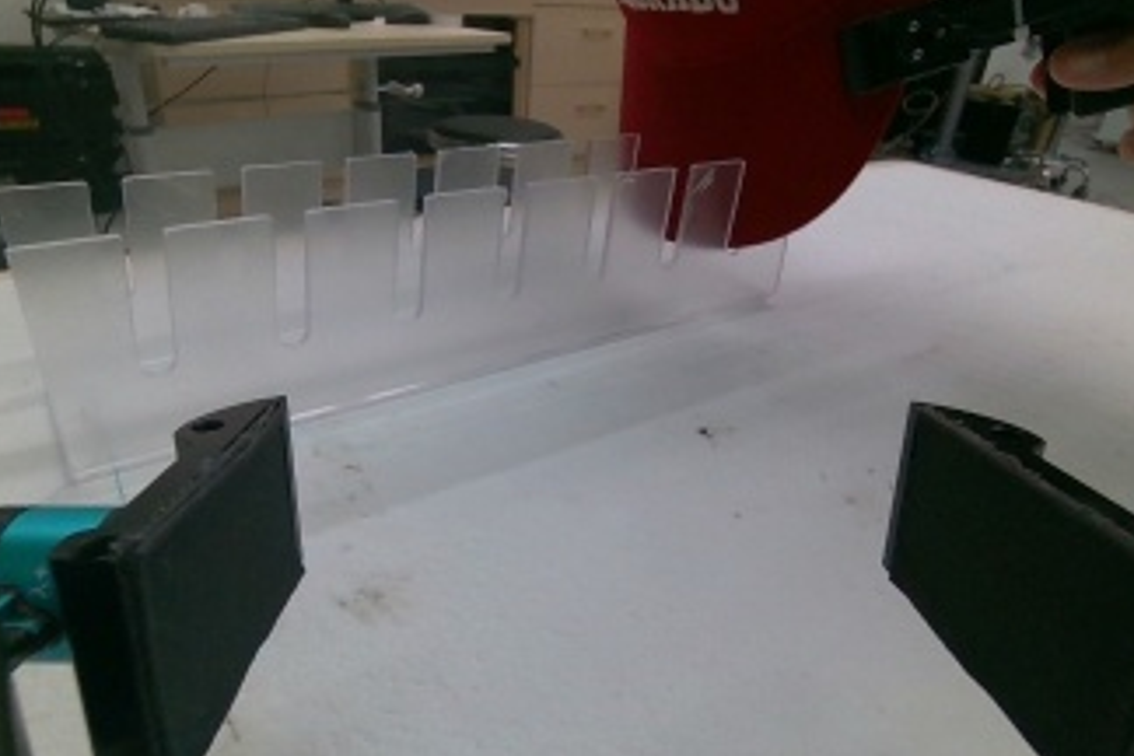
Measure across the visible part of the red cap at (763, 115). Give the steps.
Physical size ≈ 10.5 cm
Edge pixels: (621, 115), (890, 115)
Size in pixels = 890 − 621 = 269 px
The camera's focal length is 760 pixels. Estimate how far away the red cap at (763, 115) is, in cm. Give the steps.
Distance = focal length × physical size / size in pixels = 760 × 10.5 / 269 = 29.7 cm
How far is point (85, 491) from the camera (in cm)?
21.2
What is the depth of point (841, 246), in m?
0.438
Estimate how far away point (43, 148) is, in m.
2.307
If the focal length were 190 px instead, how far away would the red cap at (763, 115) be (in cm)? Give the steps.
Distance = focal length × physical size / size in pixels = 190 × 10.5 / 269 = 7.4 cm
